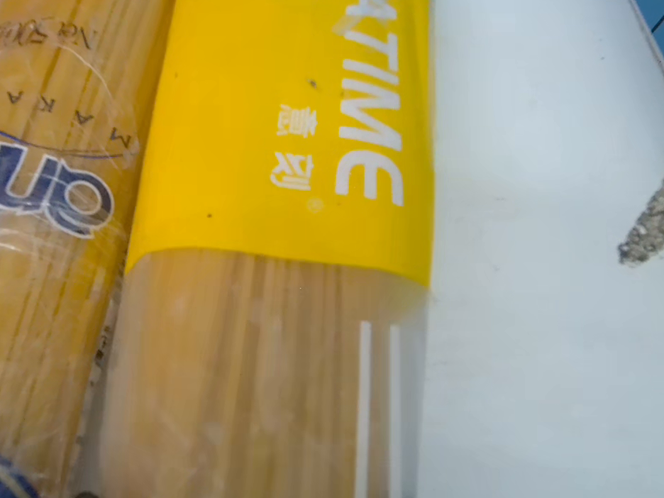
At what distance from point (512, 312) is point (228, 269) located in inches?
3.26

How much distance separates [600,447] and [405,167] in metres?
0.079

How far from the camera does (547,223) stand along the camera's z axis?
151 millimetres

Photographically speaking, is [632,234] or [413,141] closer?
[413,141]

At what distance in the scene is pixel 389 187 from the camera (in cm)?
11.2

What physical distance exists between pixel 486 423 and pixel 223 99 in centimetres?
9.9

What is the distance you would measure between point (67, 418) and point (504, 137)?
0.144 meters

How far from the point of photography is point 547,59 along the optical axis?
175 mm

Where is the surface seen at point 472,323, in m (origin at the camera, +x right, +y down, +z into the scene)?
(0.036, 0.019, 0.137)

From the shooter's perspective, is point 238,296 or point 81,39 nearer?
point 238,296

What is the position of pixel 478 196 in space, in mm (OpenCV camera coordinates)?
(42, -15, 152)

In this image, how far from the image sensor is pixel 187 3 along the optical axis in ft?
0.414

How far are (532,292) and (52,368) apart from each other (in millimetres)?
123

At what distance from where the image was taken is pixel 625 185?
0.158 meters

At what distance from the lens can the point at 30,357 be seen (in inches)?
3.57

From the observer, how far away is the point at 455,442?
0.124 meters

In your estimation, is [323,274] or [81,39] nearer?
[323,274]

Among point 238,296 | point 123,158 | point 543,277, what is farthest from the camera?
point 543,277

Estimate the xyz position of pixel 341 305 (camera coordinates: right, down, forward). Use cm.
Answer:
(0.1, 1.0, 9.7)

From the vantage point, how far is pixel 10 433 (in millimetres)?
85

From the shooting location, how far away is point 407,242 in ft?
0.362

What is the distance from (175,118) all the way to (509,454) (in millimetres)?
111

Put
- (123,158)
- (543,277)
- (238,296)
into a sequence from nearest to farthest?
(238,296), (123,158), (543,277)
